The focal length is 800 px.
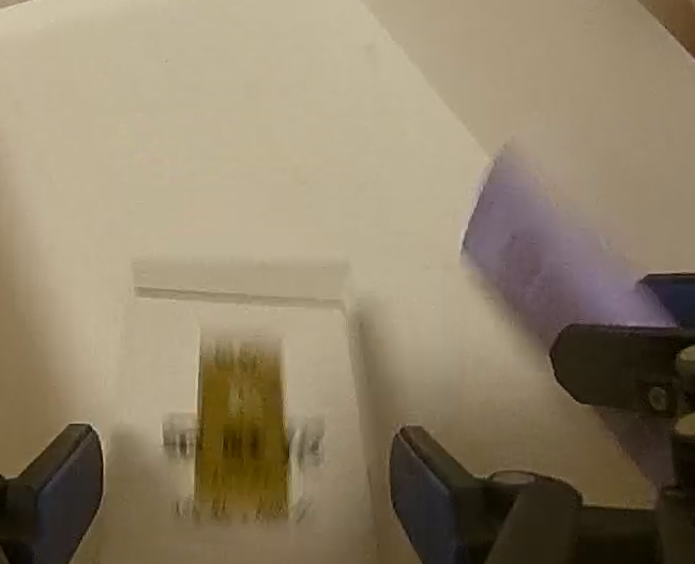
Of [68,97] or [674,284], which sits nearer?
[674,284]

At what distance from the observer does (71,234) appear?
26.3 centimetres

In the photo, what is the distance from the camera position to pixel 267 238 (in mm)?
278

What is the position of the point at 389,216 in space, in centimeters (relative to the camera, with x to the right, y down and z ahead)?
(1.5, -2.4, 29.2)

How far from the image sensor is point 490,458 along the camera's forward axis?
24.5 cm

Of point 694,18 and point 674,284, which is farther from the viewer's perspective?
point 694,18

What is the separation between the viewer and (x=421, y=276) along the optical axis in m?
0.281

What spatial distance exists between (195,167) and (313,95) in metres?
0.061

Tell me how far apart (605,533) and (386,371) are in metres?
0.163

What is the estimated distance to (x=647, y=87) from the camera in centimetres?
22.9

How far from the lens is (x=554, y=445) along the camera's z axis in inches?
9.95

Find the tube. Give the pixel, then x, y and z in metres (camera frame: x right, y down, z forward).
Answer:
[550,264], at (0.051, -0.004, 0.195)

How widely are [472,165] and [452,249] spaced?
0.043m

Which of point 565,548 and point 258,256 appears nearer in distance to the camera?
point 565,548

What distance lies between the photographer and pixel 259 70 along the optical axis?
319mm

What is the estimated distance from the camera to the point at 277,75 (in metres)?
0.319

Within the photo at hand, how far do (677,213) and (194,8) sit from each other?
0.219 meters

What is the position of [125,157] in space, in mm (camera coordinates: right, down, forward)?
(-81, -46, 284)
